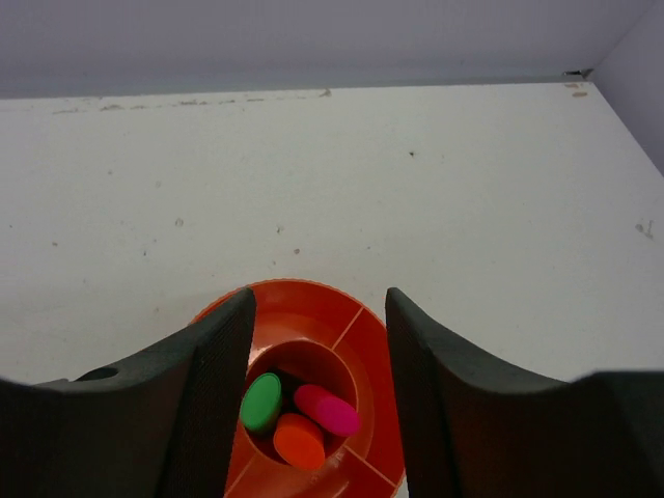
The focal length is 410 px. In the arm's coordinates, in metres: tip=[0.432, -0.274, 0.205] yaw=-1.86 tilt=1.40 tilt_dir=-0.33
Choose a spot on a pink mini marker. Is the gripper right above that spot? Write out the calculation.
Pink mini marker: at (337, 417)
Spot straight below the gripper: (289, 378)
Offset right in the image ≈ 0.022 m
Offset up in the image ≈ -0.024 m
Image right, in the arm's axes = (cos(yaw), sin(yaw)) = (cos(-1.86), sin(-1.86)) = (-0.285, -0.958)
Image up, in the arm's axes = (-sin(yaw), cos(yaw)) = (0.958, -0.285)
Move = offset right · image right + offset up · image up = 0.022 · (-0.285, -0.958) + (-0.024) · (0.958, -0.285) = (-0.029, -0.014) m
Target = tip + move = (0.432, -0.274) + (-0.029, -0.014) = (0.403, -0.288) m
Length of the move = √((-0.029)² + (-0.014)²) = 0.032 m
Lined up (within 0.02 m)? 0.032 ≥ 0.02, so no
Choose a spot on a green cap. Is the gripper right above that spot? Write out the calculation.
Green cap: at (261, 404)
Spot straight below the gripper: (289, 378)
Offset right in the image ≈ -0.015 m
Offset up in the image ≈ -0.019 m
Image right, in the arm's axes = (cos(yaw), sin(yaw)) = (cos(-1.86), sin(-1.86)) = (-0.285, -0.958)
Image up, in the arm's axes = (-sin(yaw), cos(yaw)) = (0.958, -0.285)
Move = offset right · image right + offset up · image up = -0.015 · (-0.285, -0.958) + (-0.019) · (0.958, -0.285) = (-0.014, 0.020) m
Target = tip + move = (0.432, -0.274) + (-0.014, 0.020) = (0.418, -0.254) m
Length of the move = √((-0.014)² + 0.020²) = 0.024 m
Lined up (within 0.02 m)? 0.024 ≥ 0.02, so no
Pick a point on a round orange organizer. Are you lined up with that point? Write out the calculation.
Round orange organizer: at (294, 315)
Spot straight below the gripper: (289, 378)
Offset right in the image ≈ 0.003 m
Offset up in the image ≈ 0.048 m
Image right, in the arm's axes = (cos(yaw), sin(yaw)) = (cos(-1.86), sin(-1.86)) = (-0.285, -0.958)
Image up, in the arm's axes = (-sin(yaw), cos(yaw)) = (0.958, -0.285)
Move = offset right · image right + offset up · image up = 0.003 · (-0.285, -0.958) + 0.048 · (0.958, -0.285) = (0.045, -0.017) m
Target = tip + move = (0.432, -0.274) + (0.045, -0.017) = (0.477, -0.291) m
Length of the move = √(0.045² + (-0.017)²) = 0.048 m
Lined up (within 0.02 m)? 0.048 ≥ 0.02, so no
